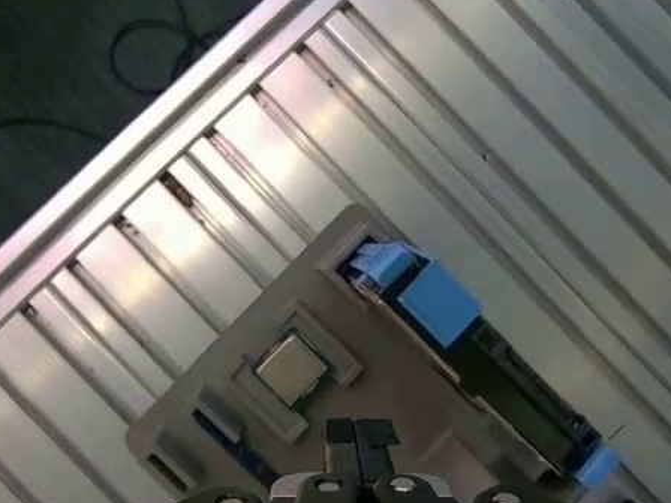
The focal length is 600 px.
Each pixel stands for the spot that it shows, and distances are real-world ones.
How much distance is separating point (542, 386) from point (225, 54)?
10.68 inches

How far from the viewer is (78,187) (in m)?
0.366

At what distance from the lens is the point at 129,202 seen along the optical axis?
0.373 metres

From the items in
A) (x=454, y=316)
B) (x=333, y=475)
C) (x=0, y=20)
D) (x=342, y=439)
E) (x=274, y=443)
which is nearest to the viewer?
(x=333, y=475)

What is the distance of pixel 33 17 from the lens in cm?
116.6

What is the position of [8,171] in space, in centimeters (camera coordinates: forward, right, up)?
(117.2, -66.4, 16.2)

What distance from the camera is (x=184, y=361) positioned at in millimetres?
373

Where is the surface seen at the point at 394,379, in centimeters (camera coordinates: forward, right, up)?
(37.3, 3.6, -7.9)

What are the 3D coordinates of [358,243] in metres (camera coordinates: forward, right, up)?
(0.342, 0.013, 0.005)

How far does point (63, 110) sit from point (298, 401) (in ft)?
3.419

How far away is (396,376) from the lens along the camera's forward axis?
373 millimetres

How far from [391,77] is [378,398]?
0.669ft

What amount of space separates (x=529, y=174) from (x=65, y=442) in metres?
0.340

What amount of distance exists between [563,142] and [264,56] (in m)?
0.202

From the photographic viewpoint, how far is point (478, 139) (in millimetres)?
385

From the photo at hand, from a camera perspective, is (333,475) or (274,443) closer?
(333,475)

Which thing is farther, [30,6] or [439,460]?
[30,6]

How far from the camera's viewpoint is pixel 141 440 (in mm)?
363

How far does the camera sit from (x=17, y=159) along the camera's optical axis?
3.845 feet

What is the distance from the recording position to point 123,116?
118.3 cm

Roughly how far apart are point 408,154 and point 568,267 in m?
0.126

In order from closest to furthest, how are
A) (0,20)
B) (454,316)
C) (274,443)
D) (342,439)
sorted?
(342,439)
(454,316)
(274,443)
(0,20)
